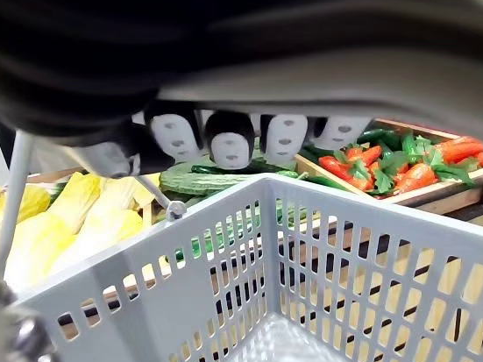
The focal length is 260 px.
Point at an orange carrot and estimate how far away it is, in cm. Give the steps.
Location: (421, 176)
Opposite edges: (399, 181), (433, 171)
Apparent size = √((433 − 399)² + (181 − 171)²) = 35 px
Real size ≈ 7.7 cm
Distance = focal length × real size ÷ apparent size = 260 × 7.7 ÷ 35 = 57.2 cm
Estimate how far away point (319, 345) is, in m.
0.318
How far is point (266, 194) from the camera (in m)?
0.302
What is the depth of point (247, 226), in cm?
29.3
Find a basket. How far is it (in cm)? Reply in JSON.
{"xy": [253, 301], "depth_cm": 30.8}
